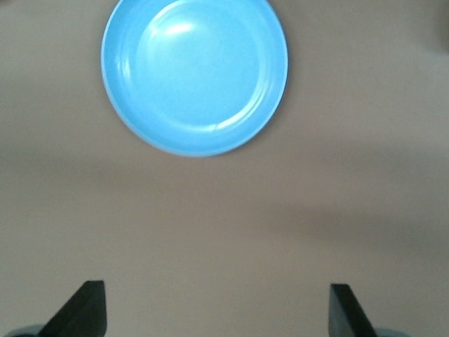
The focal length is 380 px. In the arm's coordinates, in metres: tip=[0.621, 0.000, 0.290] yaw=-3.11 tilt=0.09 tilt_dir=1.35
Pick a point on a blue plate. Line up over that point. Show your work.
Blue plate: at (195, 48)
Going straight down, the gripper lands at: (239, 154)
Offset right in the picture ≈ -0.047 m
Offset up in the picture ≈ 0.122 m
Picture right, in the arm's axes = (cos(yaw), sin(yaw)) = (cos(-3.11), sin(-3.11)) = (-1.000, -0.032)
Picture up, in the arm's axes = (-sin(yaw), cos(yaw)) = (0.032, -1.000)
Move = offset right * picture right + offset up * picture up = -0.047 * (-1.000, -0.032) + 0.122 * (0.032, -1.000) = (0.051, -0.120) m
New position = tip + move = (0.621, 0.000) + (0.051, -0.120) = (0.672, -0.120) m
Distance to move = sqrt(0.051^2 + (-0.120)^2) = 0.130 m
Lined up before moving (within 0.02 m)? 0.130 >= 0.02, so no
